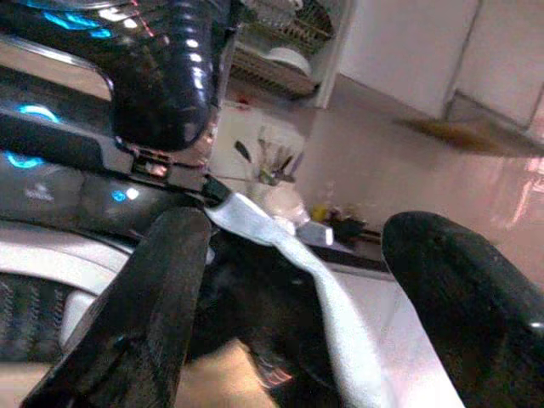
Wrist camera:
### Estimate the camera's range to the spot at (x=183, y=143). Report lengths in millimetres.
475 mm

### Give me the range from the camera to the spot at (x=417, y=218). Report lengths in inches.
3.5 in

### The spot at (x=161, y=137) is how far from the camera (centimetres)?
46.4 cm

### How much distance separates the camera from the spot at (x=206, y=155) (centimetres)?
48.9 cm

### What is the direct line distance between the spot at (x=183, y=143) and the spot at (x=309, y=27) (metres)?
0.741 m

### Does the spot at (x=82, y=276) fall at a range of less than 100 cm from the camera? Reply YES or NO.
YES

